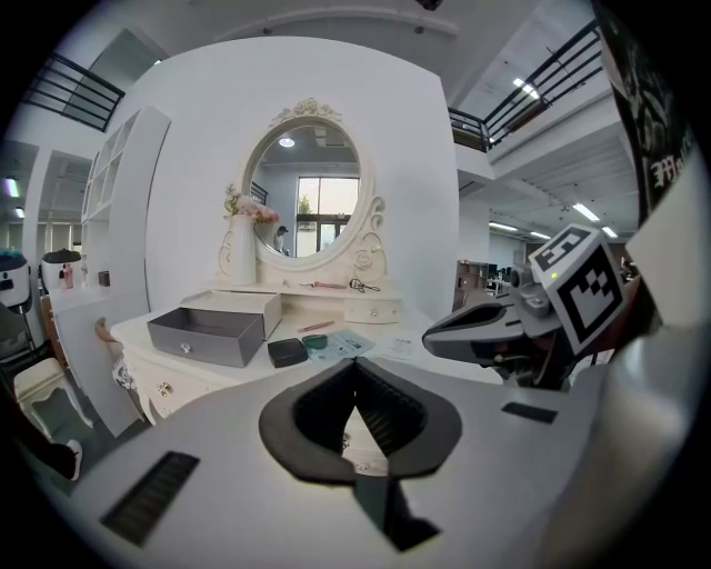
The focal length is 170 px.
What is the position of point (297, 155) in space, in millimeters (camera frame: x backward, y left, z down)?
(-559, 229, -503)

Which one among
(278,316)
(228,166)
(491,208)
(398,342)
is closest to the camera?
(398,342)

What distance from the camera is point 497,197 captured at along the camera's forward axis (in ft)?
8.88

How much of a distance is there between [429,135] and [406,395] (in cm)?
88.4

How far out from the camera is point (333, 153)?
557mm

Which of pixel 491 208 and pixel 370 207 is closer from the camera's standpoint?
pixel 370 207

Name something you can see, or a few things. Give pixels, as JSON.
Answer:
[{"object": "box", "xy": [218, 332]}]

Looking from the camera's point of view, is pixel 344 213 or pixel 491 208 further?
pixel 491 208

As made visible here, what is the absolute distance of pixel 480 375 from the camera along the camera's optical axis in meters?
0.24

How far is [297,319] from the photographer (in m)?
0.49

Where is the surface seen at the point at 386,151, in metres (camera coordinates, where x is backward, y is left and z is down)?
(-0.543, -0.121, -0.494)

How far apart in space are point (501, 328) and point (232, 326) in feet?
1.59

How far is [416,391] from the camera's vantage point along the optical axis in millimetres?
68

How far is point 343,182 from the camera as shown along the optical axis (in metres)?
0.58

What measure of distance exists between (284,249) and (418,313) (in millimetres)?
565

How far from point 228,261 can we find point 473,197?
4384 millimetres

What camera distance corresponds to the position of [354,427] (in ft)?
0.72

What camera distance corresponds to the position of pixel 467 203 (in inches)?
127.23
